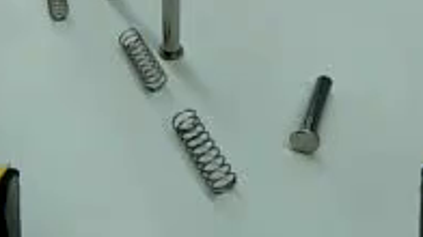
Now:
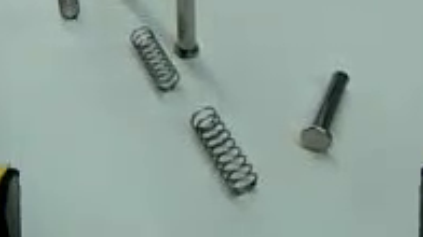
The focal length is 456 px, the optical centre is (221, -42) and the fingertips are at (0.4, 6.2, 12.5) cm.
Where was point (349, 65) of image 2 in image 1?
[333, 69]
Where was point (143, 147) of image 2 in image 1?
[132, 148]
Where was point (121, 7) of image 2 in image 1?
[109, 9]
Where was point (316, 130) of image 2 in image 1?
[304, 133]
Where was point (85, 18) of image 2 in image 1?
[73, 19]
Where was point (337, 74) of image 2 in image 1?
[321, 78]
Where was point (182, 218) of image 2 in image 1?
[171, 219]
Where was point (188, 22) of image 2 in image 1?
[173, 25]
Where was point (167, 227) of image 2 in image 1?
[156, 226]
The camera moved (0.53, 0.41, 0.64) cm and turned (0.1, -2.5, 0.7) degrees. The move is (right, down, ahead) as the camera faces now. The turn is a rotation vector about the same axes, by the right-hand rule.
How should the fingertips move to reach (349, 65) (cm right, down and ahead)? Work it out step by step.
Same point in image 1: (333, 69)
Lens distortion: small
With the camera's turn undone = (333, 69) rotated by (-0.1, 2.5, -0.7) degrees = (356, 70)
Shift in x = 356 - 349 = 7 px, too small to triangulate
Estimated depth ≈ 28.9 cm
Right of the camera ≈ 8.5 cm
Down from the camera ≈ 7.1 cm
Offset = (right, down, depth) - fingertips = (8.5, 7.1, 28.9) - (0.4, 6.2, 12.5) = (8.1, 0.9, 16.4) cm
Would closing now pinch that exact spot? no
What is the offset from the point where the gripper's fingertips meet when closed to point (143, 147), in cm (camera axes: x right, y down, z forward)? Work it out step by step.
Same point in image 1: (132, 148)
Lens distortion: too large to triangulate
Estimated depth ≈ 22.4 cm
Right of the camera ≈ -4.1 cm
Down from the camera ≈ 10.0 cm
Offset = (right, down, depth) - fingertips = (-4.1, 10.0, 22.4) - (0.4, 6.2, 12.5) = (-4.5, 3.8, 9.9) cm
Would closing now pinch that exact spot? no
